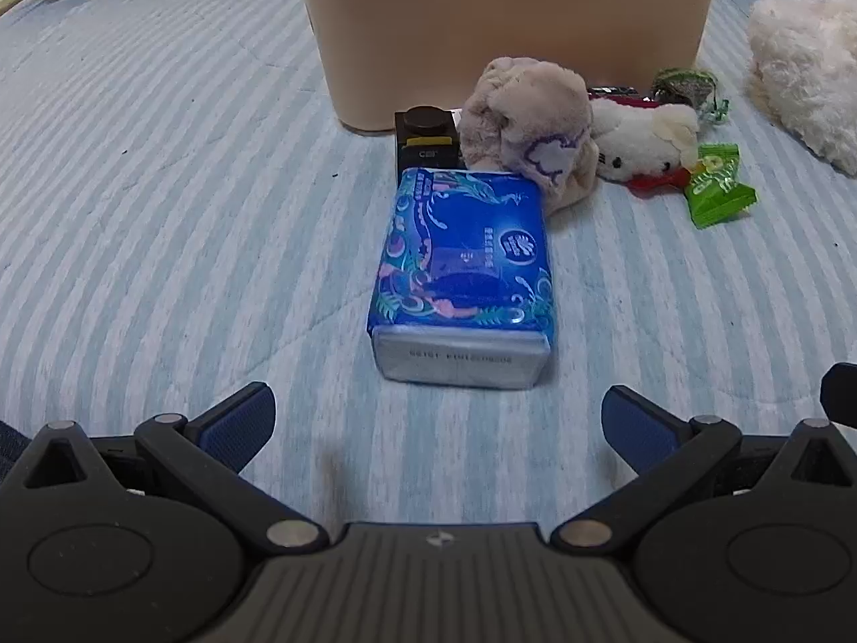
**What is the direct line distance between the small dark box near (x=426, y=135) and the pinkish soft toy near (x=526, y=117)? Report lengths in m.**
It comes to 0.06m.

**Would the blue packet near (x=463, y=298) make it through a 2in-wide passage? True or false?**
false

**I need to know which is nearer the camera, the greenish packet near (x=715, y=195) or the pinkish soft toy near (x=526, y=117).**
The nearer one is the pinkish soft toy.

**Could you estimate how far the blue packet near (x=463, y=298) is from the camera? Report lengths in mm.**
Roughly 190mm.

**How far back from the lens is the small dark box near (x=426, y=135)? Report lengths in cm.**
25cm from the camera.

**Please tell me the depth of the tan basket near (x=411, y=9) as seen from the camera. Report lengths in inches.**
Its depth is about 10in.

